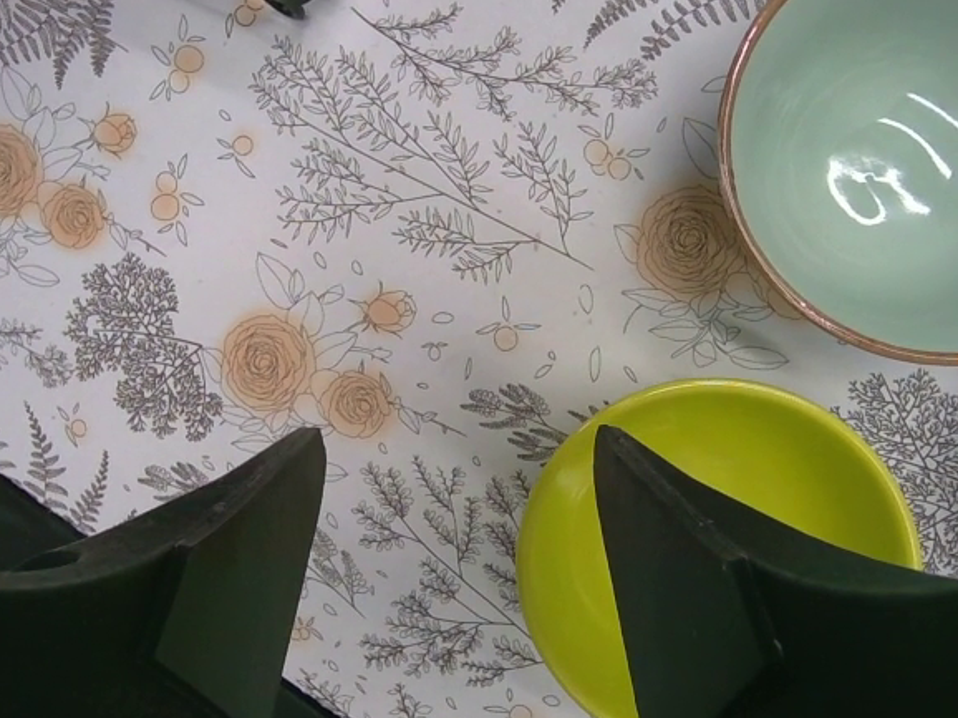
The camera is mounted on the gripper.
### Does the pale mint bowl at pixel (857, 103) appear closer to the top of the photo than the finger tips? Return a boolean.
true

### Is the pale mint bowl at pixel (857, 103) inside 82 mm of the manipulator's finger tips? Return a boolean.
false

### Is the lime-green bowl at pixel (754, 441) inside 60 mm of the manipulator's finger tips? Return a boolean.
false

